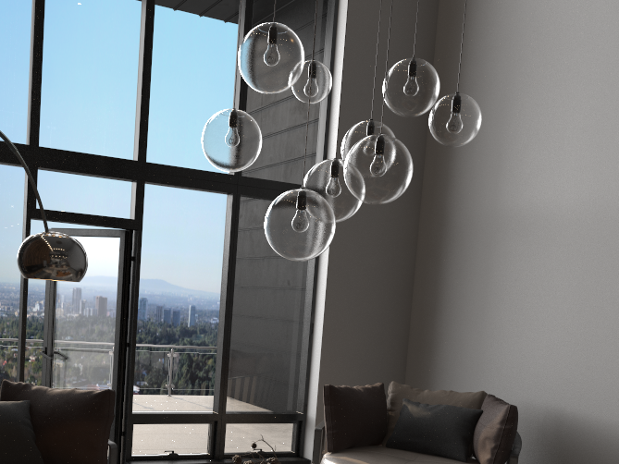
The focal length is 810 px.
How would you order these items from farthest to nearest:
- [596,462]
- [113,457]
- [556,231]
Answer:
[556,231] > [596,462] > [113,457]

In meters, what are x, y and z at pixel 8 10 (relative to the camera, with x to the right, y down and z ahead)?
(-2.25, -1.63, 6.29)

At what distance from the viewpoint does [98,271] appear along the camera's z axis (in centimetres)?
675

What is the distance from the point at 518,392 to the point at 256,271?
2451 mm

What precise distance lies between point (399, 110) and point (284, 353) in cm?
434

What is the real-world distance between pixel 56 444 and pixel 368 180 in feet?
8.84

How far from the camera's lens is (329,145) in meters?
7.49

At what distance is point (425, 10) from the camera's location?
7.90 meters

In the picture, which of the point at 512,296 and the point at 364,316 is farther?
the point at 364,316

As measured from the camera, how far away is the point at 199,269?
6.96 meters

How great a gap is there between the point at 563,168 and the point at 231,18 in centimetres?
299

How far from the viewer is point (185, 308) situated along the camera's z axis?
6874mm

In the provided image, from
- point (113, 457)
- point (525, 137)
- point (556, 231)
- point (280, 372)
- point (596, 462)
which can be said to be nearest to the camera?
point (113, 457)

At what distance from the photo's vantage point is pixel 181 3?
276 inches

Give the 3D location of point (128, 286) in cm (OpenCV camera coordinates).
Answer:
(-149, 44, 662)

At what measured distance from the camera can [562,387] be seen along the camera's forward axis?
6061mm

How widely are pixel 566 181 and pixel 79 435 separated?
4.02 metres

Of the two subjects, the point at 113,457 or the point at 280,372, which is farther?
the point at 280,372

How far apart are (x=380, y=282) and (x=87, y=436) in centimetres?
372

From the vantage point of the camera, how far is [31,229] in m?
22.4

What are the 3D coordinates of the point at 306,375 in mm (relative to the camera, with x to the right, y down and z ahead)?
(-20, 1303, 7326)

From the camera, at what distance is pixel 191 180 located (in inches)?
270

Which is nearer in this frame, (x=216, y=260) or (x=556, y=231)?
(x=556, y=231)
